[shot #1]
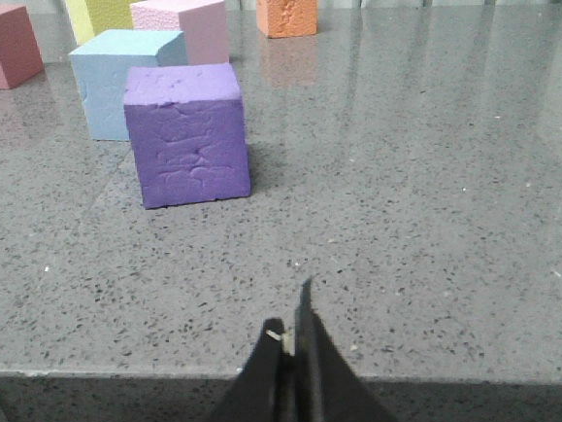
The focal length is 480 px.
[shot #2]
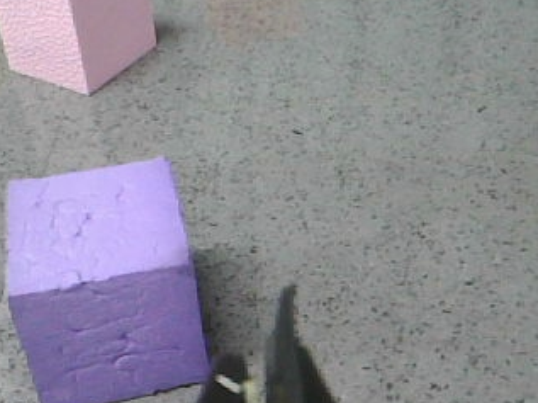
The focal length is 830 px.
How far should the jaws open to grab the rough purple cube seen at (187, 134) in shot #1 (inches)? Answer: Something like 2.3 inches.
